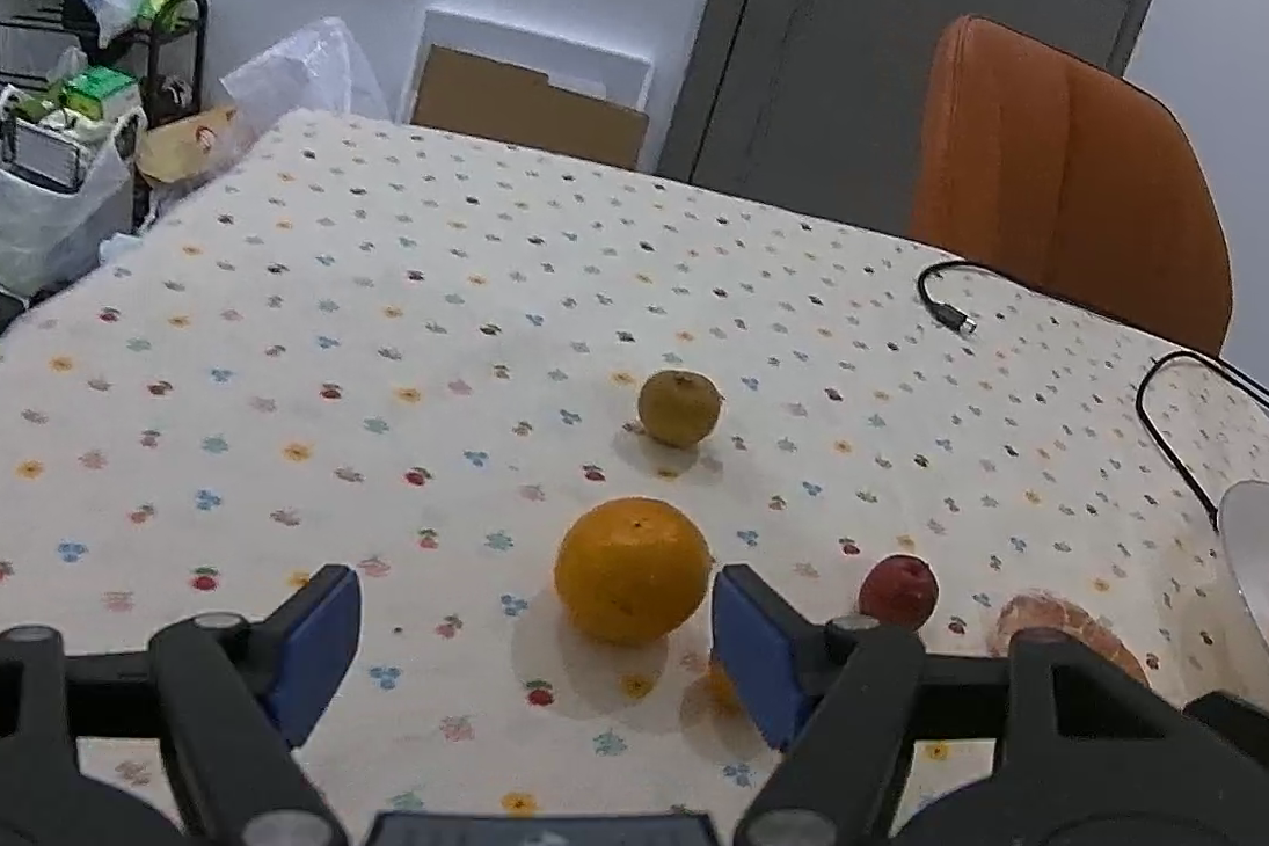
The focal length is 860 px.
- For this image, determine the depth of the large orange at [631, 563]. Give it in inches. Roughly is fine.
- 8 inches
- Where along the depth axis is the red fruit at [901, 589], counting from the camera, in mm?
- 237 millimetres
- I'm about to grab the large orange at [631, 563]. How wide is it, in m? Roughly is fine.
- 0.04 metres
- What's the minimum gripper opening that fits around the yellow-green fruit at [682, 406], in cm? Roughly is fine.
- 3 centimetres
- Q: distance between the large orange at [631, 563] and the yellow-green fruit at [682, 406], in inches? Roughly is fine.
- 4 inches
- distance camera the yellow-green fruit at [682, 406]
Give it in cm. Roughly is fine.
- 29 centimetres
